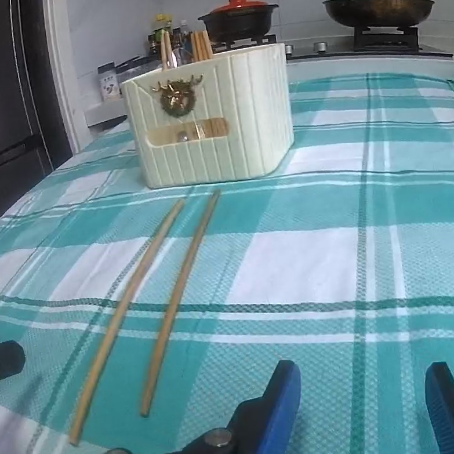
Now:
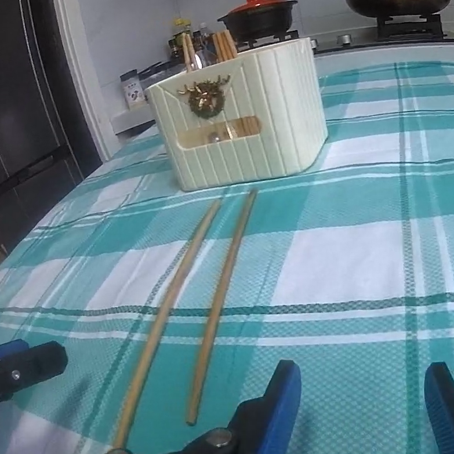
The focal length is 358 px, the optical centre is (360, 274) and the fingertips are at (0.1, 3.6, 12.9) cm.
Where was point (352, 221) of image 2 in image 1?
[310, 226]
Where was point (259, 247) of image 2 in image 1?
[218, 247]
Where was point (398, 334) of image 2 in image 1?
[347, 336]
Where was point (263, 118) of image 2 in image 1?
[231, 120]
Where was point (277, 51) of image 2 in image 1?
[250, 55]
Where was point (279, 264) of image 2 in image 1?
[236, 264]
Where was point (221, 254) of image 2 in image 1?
[181, 252]
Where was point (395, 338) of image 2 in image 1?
[343, 340]
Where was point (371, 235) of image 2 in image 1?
[328, 240]
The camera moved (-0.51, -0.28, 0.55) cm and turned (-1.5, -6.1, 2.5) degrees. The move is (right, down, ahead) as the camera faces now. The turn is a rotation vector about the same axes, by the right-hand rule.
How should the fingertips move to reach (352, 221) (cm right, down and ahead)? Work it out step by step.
Same point in image 1: (310, 226)
Lens distortion: small
Corrected for the turn = (310, 226) rotated by (1.5, 6.1, -2.5) degrees = (346, 218)
Shift in x = 346 − 352 = -6 px, too small to triangulate
Depth by eye ≈ 25.5 cm
Right of the camera = (x − centre x) × depth ÷ focal length = (352 − 360) × 25.5 ÷ 358 = -0.6 cm
Down from the camera = (y − centre y) × depth ÷ focal length = (221 − 274) × 25.5 ÷ 358 = -3.8 cm
Offset = (right, down, depth) − fingertips = (-0.6, -3.8, 25.5) − (0.1, 3.6, 12.9) = (-0.7, -7.4, 12.6) cm
Between the fingers? no
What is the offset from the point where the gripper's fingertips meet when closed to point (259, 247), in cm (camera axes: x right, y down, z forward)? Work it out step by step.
Same point in image 1: (218, 247)
Lens distortion: small
Corrected for the turn = (218, 247) rotated by (1.5, 6.1, -2.5) degrees = (259, 244)
Shift in y = 244 − 247 = -3 px, too small to triangulate
Depth by eye ≈ 24.6 cm
Right of the camera ≈ -7.2 cm
Down from the camera ≈ -1.9 cm
Offset = (right, down, depth) − fingertips = (-7.2, -1.9, 24.6) − (0.1, 3.6, 12.9) = (-7.3, -5.5, 11.7) cm
Between the fingers? no
